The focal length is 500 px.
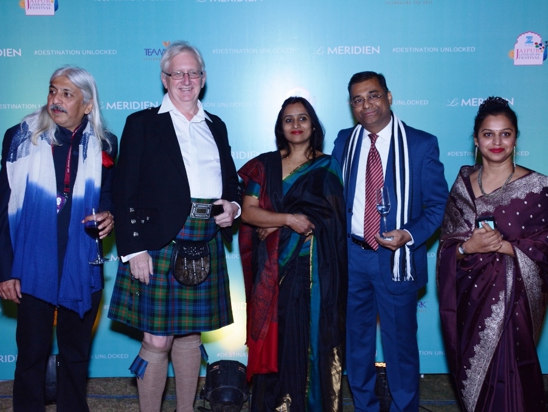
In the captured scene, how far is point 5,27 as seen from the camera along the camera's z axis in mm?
3611

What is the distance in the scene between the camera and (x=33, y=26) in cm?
360

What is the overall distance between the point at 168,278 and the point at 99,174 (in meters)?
0.62

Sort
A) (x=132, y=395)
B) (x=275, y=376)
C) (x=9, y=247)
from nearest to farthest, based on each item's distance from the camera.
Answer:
(x=9, y=247)
(x=275, y=376)
(x=132, y=395)

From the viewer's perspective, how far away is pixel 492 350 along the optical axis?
2.39 metres

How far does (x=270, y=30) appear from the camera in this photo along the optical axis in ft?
11.9

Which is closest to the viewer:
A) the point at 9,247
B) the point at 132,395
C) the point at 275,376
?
the point at 9,247

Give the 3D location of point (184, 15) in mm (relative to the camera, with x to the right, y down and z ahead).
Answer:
(-642, -1365, 3603)

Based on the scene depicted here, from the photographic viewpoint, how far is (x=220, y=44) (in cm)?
364

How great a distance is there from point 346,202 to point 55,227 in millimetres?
1520

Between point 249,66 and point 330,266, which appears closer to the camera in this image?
point 330,266

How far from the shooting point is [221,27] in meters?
3.62

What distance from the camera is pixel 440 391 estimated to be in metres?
3.50

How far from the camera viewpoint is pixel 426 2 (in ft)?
11.7

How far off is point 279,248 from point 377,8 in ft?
6.48

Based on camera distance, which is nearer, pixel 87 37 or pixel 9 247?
pixel 9 247

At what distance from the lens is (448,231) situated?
2549 mm

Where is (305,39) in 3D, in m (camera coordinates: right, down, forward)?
(0.23, -1.21, 3.63)

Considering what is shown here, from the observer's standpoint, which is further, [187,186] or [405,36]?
[405,36]

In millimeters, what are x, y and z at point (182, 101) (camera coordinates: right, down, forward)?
(-473, -538, 2586)

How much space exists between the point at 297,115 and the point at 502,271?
133 cm

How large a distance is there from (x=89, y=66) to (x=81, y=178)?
5.06ft

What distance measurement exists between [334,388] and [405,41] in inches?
95.8
